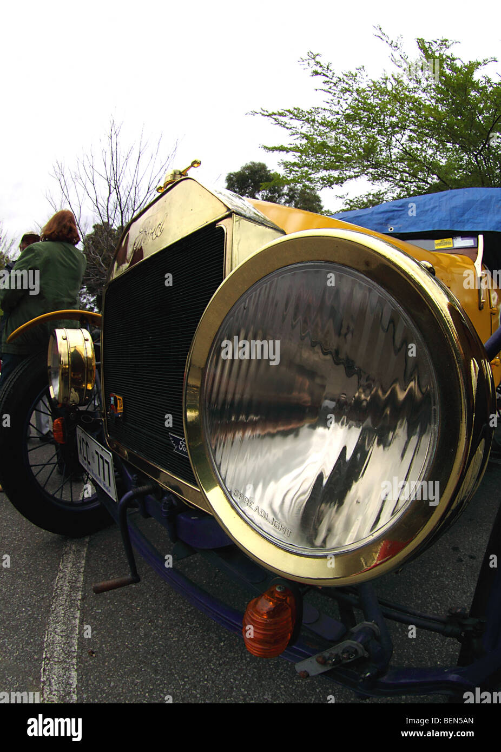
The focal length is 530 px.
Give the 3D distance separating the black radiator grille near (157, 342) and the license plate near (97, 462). Approximately 41.5cm
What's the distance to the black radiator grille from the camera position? Approximately 124.6cm
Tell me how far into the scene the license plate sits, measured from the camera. Approximately 143.7cm
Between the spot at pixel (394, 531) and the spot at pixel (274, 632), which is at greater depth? The spot at pixel (274, 632)
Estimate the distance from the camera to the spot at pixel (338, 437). Approximately 80.3cm
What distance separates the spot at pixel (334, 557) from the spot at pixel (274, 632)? Approximately 20.0cm
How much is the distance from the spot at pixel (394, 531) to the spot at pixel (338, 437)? Approximately 15.7cm
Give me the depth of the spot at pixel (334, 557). Approximately 77.0cm
